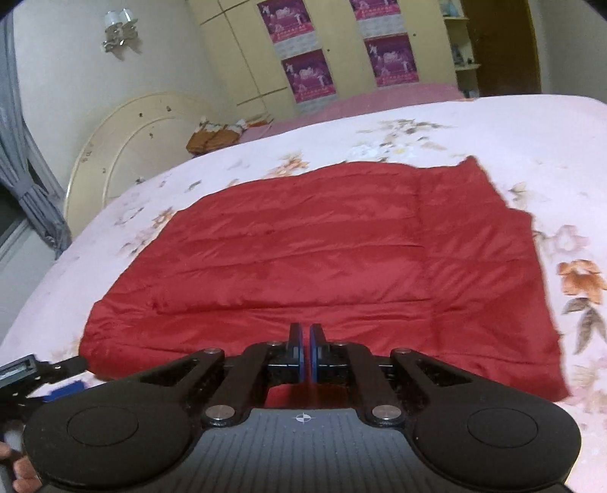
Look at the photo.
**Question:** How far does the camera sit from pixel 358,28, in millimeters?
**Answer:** 1718 mm

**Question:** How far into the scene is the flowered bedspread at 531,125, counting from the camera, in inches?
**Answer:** 15 in

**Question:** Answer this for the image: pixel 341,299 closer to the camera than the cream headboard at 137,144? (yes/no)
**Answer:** yes

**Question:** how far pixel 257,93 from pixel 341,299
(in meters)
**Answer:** 2.67 m

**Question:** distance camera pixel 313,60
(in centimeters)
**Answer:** 200 cm

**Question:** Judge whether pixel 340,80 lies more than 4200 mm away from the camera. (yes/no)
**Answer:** no

